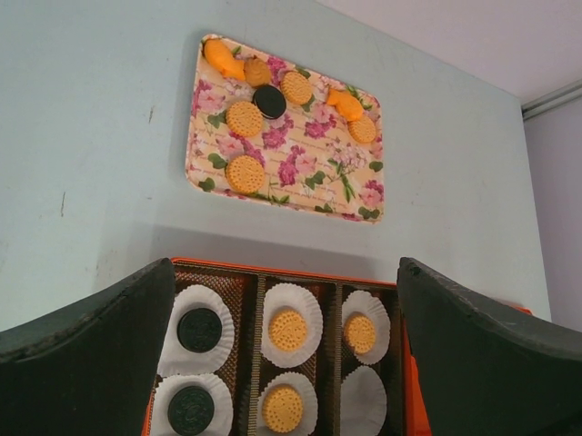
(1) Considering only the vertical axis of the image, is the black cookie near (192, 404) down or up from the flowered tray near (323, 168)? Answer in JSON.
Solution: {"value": "down"}
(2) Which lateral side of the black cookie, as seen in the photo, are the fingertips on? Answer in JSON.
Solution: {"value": "right"}
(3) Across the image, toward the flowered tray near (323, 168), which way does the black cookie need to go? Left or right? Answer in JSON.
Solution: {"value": "right"}
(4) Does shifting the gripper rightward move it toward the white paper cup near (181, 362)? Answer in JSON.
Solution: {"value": false}
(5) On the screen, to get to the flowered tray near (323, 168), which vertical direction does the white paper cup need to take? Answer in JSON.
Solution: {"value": "up"}
